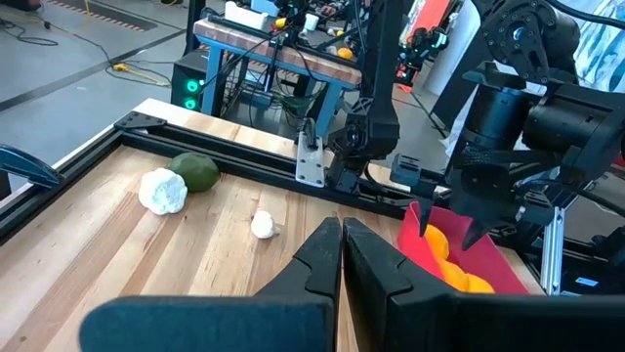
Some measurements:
Estimate how far from the lens point (312, 49) is. Say it as you would aloud.
Answer: One hundred fifty-three centimetres
Estimate how far from the lens point (250, 18) is. Say it as you would aloud.
Answer: One hundred fifty-two centimetres
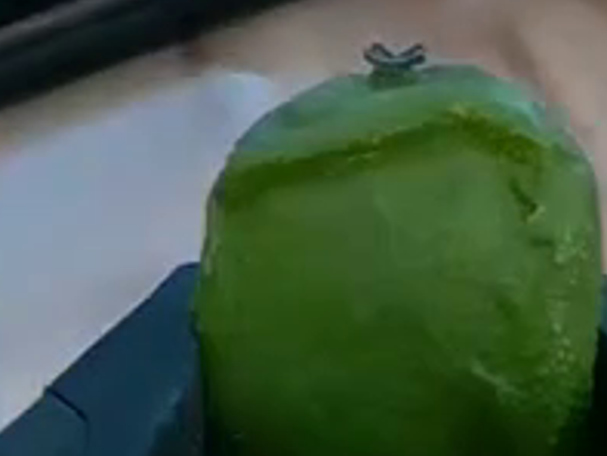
Estimate how far from the lens point (285, 143) is. Say it as you would aloud.
Answer: Nine centimetres
Estimate how far from the lens point (371, 362) is. Say it as you would aloud.
Answer: Eight centimetres
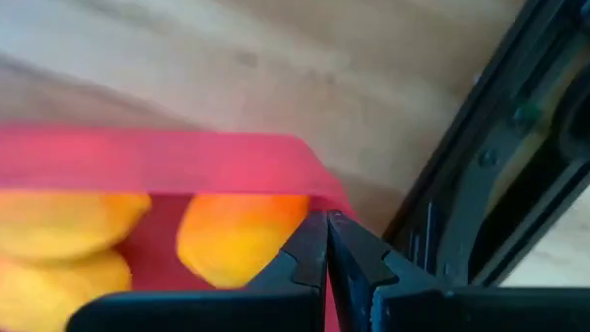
Estimate how far from the lens point (48, 125) is. Say it as you would aloud.
Answer: Fifteen centimetres
Estimate how far from the lens point (161, 56) is. Say it as you would aloud.
Answer: Fourteen centimetres
